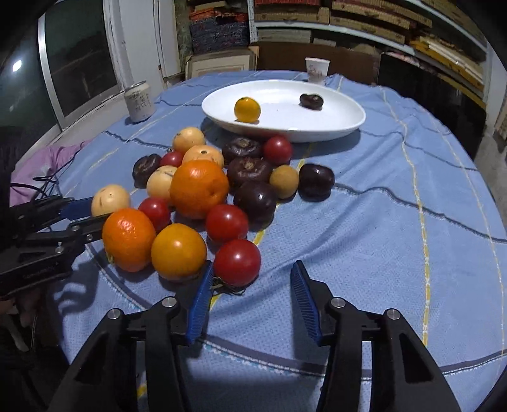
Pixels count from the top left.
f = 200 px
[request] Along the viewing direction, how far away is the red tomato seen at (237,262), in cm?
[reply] 10.8 centimeters.
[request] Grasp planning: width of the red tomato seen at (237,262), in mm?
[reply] 28 millimeters.
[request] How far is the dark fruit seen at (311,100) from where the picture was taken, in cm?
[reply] 28.4 centimeters.
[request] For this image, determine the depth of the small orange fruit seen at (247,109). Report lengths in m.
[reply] 0.239 meters.
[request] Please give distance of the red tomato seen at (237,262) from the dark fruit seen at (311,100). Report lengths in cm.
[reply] 30.5 centimeters.
